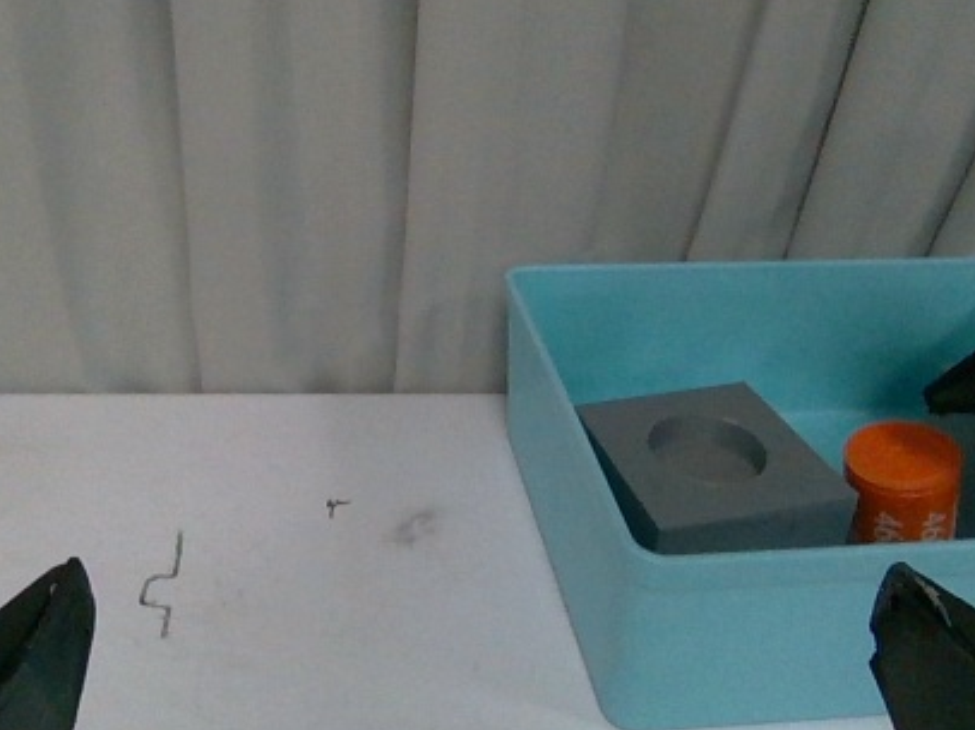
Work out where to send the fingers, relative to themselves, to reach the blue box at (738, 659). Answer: 0.129 m right; 0.207 m down; 0.183 m forward
